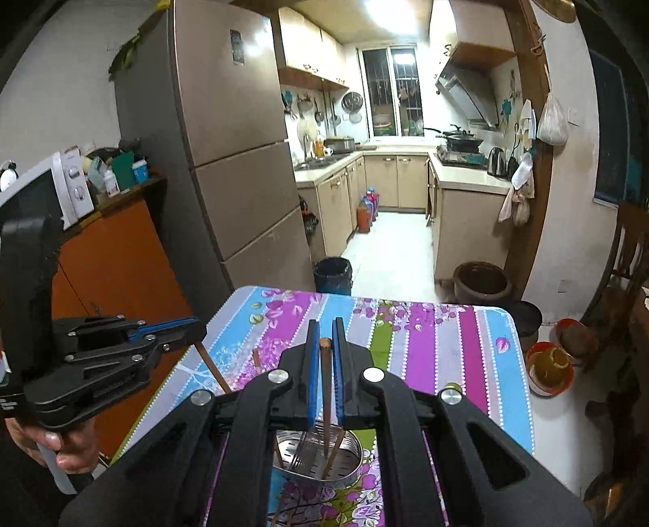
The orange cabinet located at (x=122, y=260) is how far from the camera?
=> 0.668 m
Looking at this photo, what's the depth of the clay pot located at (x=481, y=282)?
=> 1.385 m
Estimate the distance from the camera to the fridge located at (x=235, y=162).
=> 0.817 m
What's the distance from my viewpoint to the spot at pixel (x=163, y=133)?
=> 0.647 m
